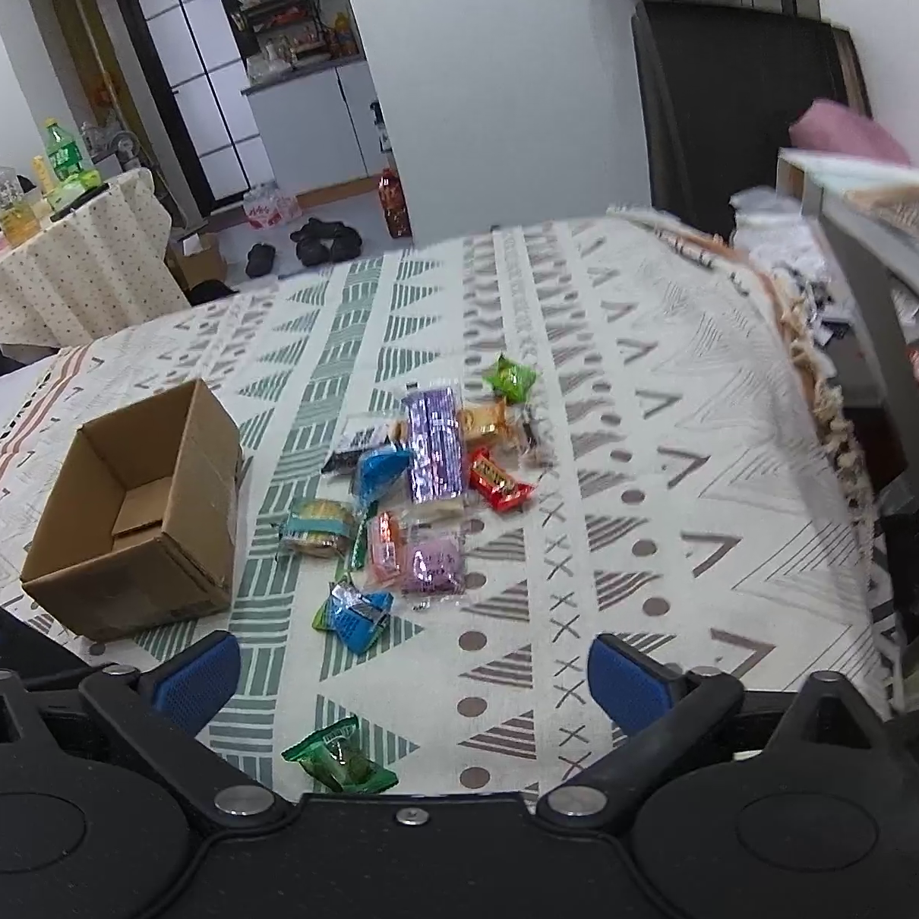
1. Measured horizontally, which side edge of the photo is a shorter distance from the box at <166, 522>: left or right?
left
2. Hooking the box at <166, 522> and towing it rightward across the picture would take it which way, toward the centre or away from the centre?
toward the centre
